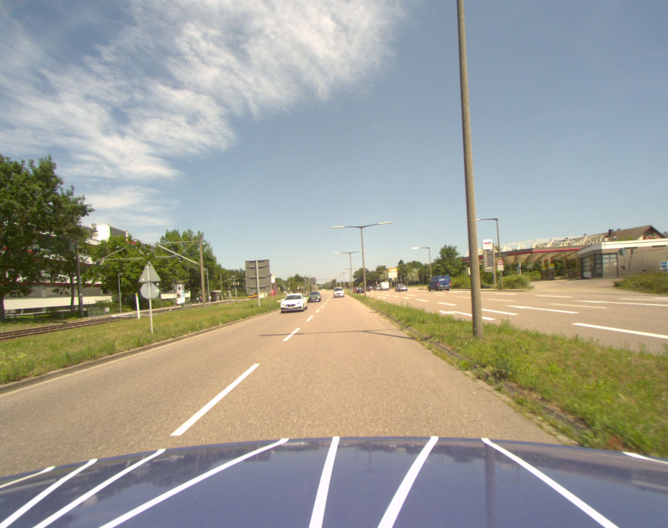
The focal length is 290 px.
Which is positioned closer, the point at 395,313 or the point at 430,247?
the point at 395,313

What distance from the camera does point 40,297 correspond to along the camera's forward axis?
37.4 m

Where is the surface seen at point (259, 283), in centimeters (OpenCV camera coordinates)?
(-724, 194, 2836)

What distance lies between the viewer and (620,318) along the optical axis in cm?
1003

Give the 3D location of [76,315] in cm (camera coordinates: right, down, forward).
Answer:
(-2573, 524, 2901)

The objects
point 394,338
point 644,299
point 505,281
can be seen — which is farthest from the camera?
point 505,281

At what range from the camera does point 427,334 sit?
8.54 m

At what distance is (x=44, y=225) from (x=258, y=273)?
57.6 feet

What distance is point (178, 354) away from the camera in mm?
8500

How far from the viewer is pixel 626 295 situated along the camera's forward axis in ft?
61.2

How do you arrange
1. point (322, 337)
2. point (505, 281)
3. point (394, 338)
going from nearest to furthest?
point (394, 338)
point (322, 337)
point (505, 281)

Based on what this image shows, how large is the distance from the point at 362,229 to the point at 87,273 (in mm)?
29596

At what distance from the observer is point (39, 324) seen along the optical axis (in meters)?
22.5

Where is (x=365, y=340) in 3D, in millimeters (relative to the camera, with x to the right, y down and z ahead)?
(1006, 2445, 9023)

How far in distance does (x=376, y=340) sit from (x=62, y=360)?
8037 millimetres

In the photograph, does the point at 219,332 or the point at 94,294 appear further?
the point at 94,294

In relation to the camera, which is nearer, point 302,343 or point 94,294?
point 302,343

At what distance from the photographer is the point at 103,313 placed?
3030 centimetres

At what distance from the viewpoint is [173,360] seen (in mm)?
7620

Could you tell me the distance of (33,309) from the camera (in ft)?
119

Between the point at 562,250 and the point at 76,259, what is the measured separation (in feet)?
211

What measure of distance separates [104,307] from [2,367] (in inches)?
1308

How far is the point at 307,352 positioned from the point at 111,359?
5.11 meters
